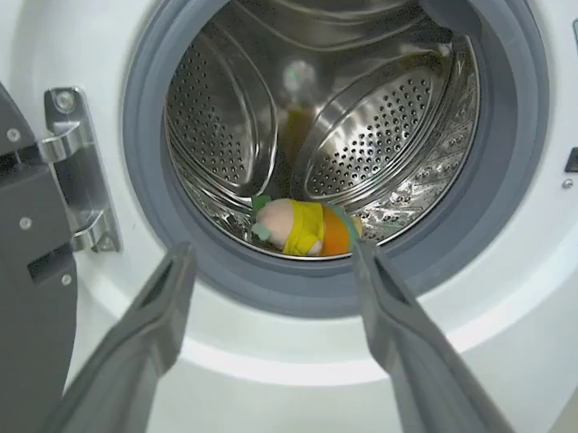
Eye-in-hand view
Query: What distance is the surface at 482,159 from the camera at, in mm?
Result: Around 362 millimetres.
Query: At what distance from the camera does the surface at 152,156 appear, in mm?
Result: Around 309 millimetres.
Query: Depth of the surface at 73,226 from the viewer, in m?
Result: Around 0.310 metres.
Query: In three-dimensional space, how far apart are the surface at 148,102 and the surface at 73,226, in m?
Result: Around 0.117 metres.
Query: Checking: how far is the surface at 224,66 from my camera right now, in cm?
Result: Around 64.0 centimetres.
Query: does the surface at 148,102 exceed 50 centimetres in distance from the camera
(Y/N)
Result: N.
